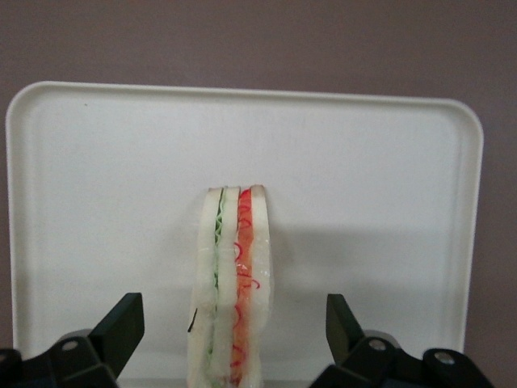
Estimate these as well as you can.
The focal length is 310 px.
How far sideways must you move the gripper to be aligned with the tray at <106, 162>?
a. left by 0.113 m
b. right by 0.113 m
a.
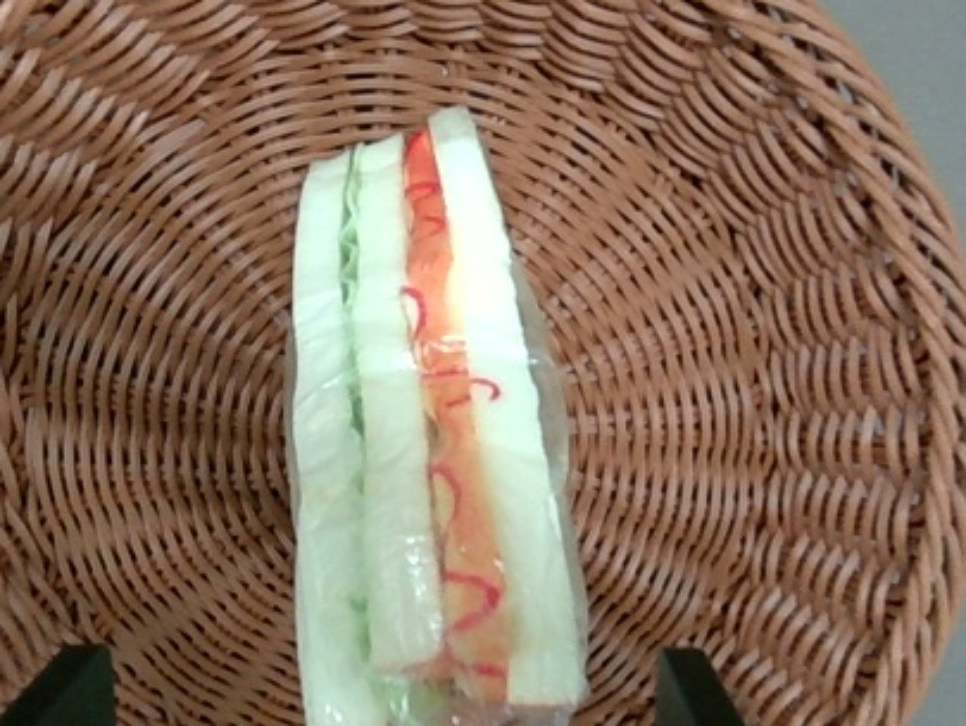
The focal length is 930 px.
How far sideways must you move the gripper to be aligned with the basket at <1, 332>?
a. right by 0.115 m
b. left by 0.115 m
b.
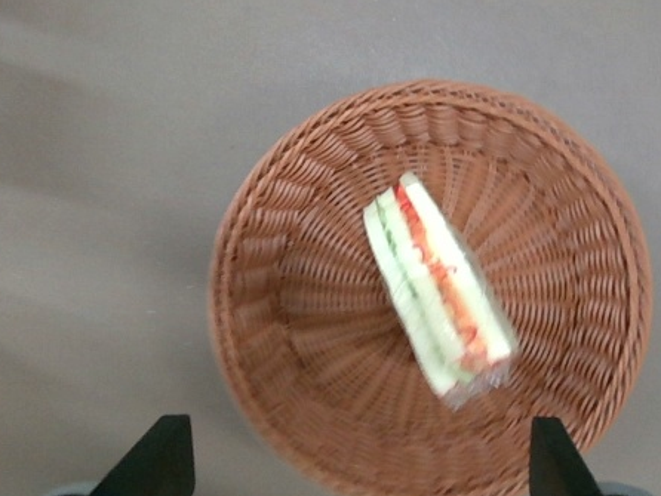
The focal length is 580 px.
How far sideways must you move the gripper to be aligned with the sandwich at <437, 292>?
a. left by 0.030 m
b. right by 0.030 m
b.
